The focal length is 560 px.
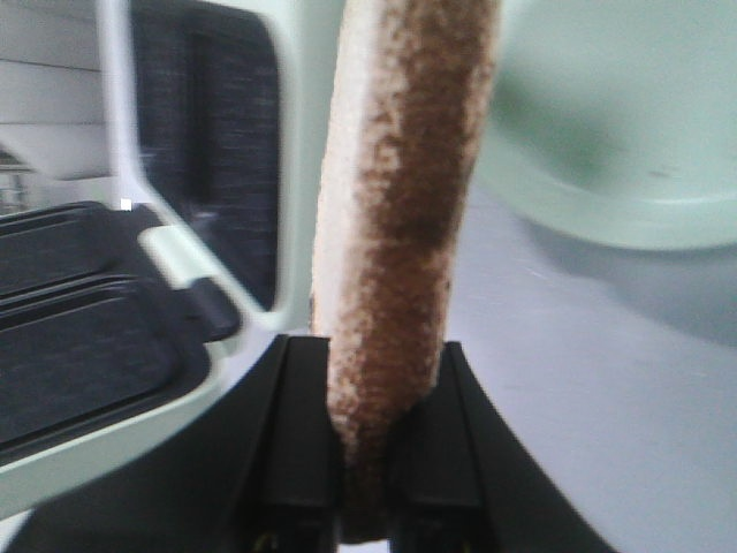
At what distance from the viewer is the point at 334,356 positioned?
85 millimetres

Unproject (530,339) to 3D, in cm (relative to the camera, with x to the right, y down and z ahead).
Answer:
(6.2, 3.4, 21.7)

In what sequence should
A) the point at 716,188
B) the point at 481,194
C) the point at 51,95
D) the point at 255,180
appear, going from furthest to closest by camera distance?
the point at 51,95, the point at 255,180, the point at 481,194, the point at 716,188

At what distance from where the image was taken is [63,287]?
13.10 inches

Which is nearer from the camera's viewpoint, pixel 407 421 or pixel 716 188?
pixel 407 421

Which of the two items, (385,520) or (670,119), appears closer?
(385,520)

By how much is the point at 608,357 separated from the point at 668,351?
0.068 ft

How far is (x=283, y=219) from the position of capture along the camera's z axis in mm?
247

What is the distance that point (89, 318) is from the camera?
30.6cm

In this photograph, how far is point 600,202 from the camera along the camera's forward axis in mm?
177

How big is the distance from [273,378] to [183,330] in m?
0.217

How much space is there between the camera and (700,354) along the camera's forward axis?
166 mm

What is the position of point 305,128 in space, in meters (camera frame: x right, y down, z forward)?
(-0.027, -0.051, 0.235)

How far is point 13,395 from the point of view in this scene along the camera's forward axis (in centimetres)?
25.6

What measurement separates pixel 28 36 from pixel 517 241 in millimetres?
1403

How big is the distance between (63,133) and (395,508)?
1.500 metres

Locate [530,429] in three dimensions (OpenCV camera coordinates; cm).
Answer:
(6.3, 7.0, 22.4)

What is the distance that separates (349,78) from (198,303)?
0.859ft

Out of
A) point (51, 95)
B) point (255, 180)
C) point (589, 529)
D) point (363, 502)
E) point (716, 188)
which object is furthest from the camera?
point (51, 95)

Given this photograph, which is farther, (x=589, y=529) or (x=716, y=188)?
(x=716, y=188)

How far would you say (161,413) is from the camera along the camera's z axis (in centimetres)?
25.1

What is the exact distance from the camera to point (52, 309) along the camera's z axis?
313mm

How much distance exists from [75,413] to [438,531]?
8.89 inches
